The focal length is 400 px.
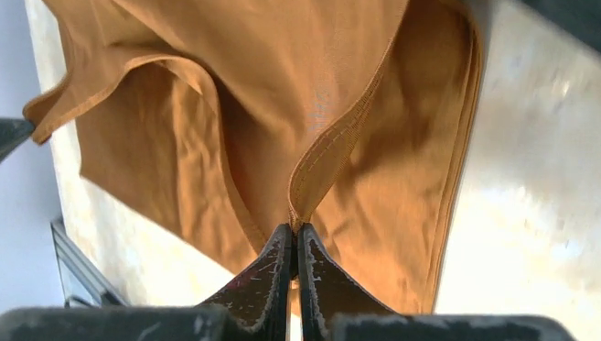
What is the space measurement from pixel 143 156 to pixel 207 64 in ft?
0.602

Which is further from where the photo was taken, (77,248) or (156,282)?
(77,248)

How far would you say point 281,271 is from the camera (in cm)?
9.7

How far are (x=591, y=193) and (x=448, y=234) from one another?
2.57 inches

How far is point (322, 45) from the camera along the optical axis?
18.5 centimetres

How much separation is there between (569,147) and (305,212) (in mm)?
109

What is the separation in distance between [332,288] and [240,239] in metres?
0.250

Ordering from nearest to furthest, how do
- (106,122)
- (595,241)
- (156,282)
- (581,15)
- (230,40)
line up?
(581,15) → (595,241) → (230,40) → (106,122) → (156,282)

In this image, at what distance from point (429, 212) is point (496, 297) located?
5.4 centimetres

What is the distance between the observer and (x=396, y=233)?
8.08 inches

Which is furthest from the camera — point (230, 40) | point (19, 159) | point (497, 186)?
point (19, 159)

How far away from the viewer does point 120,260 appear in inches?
20.96

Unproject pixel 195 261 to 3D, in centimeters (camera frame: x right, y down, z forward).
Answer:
(-10.4, 9.0, 39.1)

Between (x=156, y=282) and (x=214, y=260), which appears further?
(x=156, y=282)

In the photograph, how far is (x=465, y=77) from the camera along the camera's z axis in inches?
6.68

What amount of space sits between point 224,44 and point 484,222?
0.174 m

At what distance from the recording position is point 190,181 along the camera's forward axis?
0.350 meters

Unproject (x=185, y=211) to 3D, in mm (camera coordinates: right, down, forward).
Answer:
(-108, 38, 372)

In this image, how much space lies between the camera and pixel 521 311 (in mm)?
184

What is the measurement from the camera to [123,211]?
0.481m

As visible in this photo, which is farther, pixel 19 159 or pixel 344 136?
pixel 19 159

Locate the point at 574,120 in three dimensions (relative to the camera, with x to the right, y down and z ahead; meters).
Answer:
(0.107, -0.019, 0.151)

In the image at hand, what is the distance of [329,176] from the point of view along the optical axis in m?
0.163
